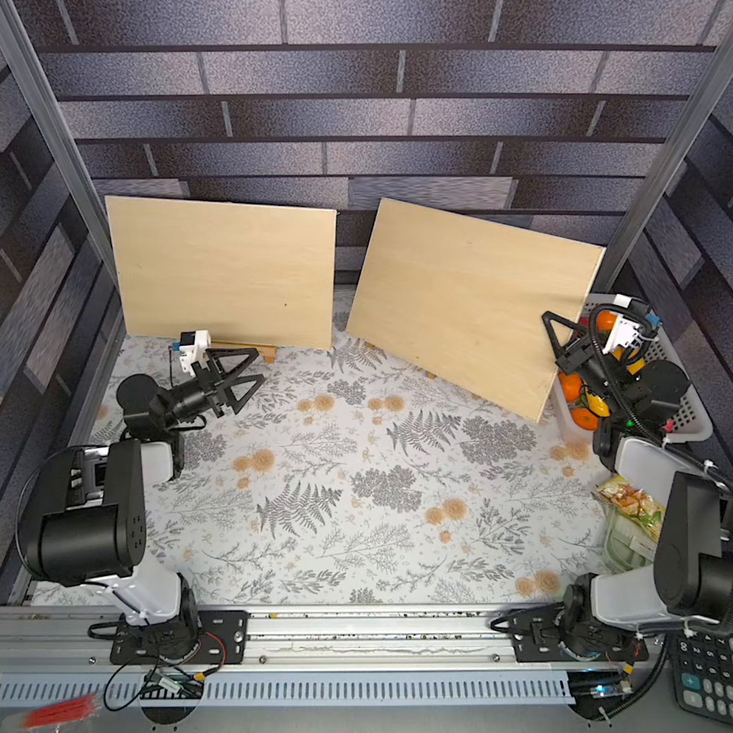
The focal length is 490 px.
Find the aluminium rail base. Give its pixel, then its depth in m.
(618, 670), 0.731 m
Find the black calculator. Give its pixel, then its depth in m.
(730, 675), 0.707 m
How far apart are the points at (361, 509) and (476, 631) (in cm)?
25.7
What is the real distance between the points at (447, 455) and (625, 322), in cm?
40.4
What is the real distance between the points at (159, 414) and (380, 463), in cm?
42.8
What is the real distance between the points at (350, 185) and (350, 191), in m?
0.01
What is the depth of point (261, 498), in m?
0.90
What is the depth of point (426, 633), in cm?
77.5
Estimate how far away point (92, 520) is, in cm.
47.5
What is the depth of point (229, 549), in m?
0.84
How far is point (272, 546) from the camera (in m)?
0.85
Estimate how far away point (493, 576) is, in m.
0.81
